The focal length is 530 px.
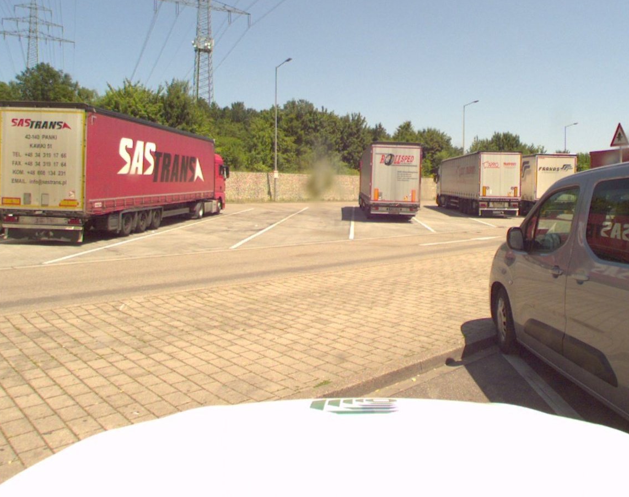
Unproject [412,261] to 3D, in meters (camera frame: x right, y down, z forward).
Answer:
(2.03, 0.25, 10.85)

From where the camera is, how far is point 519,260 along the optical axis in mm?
4663

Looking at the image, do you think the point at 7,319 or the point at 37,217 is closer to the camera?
the point at 7,319

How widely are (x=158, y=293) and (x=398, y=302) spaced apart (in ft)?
11.9

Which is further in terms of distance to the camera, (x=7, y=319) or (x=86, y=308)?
(x=86, y=308)

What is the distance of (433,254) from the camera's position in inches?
517

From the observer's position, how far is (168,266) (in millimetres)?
11856

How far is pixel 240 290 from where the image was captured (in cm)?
796

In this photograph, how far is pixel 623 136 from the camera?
15931 millimetres

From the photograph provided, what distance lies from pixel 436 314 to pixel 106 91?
42559 millimetres

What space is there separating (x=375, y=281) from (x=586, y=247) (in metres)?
4.91

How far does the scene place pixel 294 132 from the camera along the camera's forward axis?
56.2m

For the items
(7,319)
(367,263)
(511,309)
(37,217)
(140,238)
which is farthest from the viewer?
(140,238)

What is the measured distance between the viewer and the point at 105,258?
537 inches

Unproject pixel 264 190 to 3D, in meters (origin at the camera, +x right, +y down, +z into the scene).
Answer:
(-4.39, -5.28, 48.37)

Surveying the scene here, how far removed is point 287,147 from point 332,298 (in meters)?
46.8

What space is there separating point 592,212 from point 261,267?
836cm

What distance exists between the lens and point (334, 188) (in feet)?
177

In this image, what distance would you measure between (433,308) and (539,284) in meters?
2.67

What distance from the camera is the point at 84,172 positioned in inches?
599

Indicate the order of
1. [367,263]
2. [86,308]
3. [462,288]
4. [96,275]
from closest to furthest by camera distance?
1. [86,308]
2. [462,288]
3. [96,275]
4. [367,263]

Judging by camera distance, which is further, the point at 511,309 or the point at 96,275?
the point at 96,275

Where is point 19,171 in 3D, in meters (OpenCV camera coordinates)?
(-8.27, -2.18, 15.51)
